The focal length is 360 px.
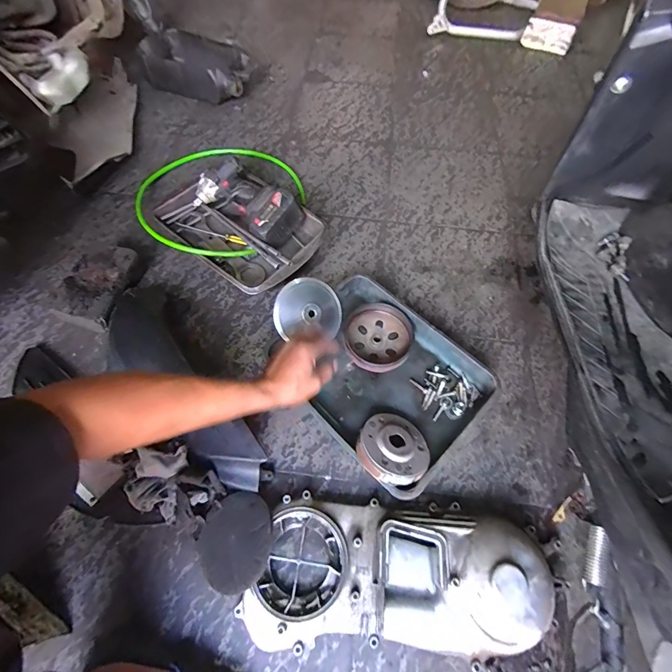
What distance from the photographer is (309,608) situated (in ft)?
1.612

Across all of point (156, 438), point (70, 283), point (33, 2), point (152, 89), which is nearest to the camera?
point (156, 438)

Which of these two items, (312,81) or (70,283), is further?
(312,81)

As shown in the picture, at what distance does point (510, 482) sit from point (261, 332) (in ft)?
1.710

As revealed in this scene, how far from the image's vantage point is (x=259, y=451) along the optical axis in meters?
0.546

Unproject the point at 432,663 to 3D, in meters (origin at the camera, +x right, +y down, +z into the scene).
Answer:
(0.131, 0.442, 0.482)

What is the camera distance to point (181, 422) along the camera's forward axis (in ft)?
1.380

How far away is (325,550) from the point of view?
546 mm

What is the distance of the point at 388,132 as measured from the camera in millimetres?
1042

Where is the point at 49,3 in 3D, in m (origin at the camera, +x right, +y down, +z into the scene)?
(-0.687, -0.799, 0.856)

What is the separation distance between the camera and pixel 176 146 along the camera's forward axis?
3.284ft

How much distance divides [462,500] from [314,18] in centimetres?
167.8

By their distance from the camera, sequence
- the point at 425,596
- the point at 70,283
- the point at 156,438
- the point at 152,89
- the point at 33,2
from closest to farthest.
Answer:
the point at 156,438 < the point at 425,596 < the point at 70,283 < the point at 33,2 < the point at 152,89

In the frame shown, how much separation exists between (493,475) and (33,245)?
3.415 feet

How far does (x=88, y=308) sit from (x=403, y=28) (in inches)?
57.76

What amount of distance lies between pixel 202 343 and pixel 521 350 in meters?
0.633

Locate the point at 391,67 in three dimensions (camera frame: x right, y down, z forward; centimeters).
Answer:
(18.5, -89.0, 118.5)

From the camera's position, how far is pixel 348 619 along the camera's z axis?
487mm

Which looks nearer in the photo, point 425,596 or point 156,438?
point 156,438

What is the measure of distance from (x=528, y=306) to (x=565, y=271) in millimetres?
300

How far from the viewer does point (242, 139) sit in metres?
1.015

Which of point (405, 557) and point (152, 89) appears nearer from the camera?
point (405, 557)

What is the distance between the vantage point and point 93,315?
2.227 feet
